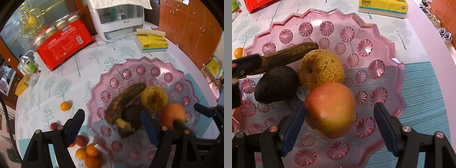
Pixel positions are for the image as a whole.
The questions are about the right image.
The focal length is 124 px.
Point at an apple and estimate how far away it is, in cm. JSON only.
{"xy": [331, 108], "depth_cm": 11.2}
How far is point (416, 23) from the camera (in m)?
0.284
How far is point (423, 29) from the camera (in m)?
0.272
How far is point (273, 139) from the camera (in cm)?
6.3
